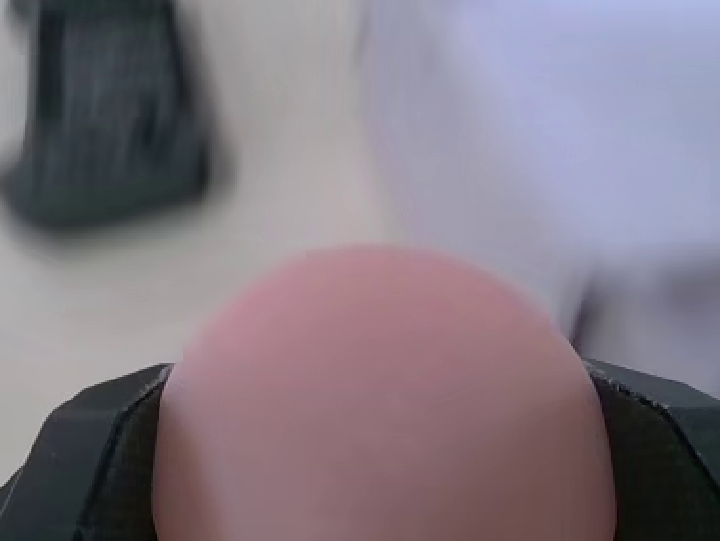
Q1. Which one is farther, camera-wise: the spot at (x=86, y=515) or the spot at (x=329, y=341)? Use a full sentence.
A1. Of the spot at (x=86, y=515) and the spot at (x=329, y=341), the more remote from the camera is the spot at (x=329, y=341).

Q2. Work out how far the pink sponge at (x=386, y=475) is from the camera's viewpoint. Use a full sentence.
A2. Judging by eye, the pink sponge at (x=386, y=475) is 7.7cm from the camera.

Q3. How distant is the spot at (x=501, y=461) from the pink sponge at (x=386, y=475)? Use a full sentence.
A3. The actual distance between the pink sponge at (x=386, y=475) and the spot at (x=501, y=461) is close to 1.2cm.

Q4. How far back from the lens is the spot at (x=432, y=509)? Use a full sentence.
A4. The camera's distance to the spot at (x=432, y=509) comes out to 7.6cm.

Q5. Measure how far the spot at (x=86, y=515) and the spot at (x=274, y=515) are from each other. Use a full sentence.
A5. Taking depth into account, the spot at (x=86, y=515) and the spot at (x=274, y=515) are 2.2cm apart.

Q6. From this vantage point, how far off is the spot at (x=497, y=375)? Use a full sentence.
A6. Seen from the camera, the spot at (x=497, y=375) lies at a depth of 8.3cm.

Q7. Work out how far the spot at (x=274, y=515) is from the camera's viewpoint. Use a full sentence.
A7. Judging by eye, the spot at (x=274, y=515) is 7.5cm from the camera.

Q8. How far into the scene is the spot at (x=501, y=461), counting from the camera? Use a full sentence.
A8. The distance between the lens and the spot at (x=501, y=461) is 7.9cm.

